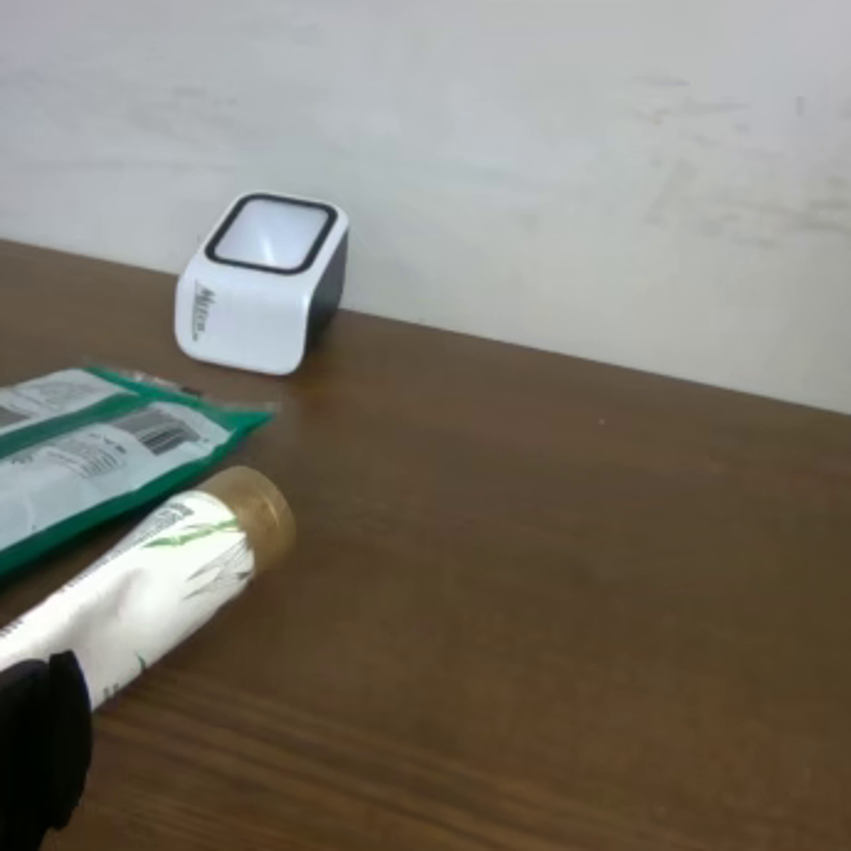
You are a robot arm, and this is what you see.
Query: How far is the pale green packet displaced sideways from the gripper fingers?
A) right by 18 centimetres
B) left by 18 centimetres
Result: B
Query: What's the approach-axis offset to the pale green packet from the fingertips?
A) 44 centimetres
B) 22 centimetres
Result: B
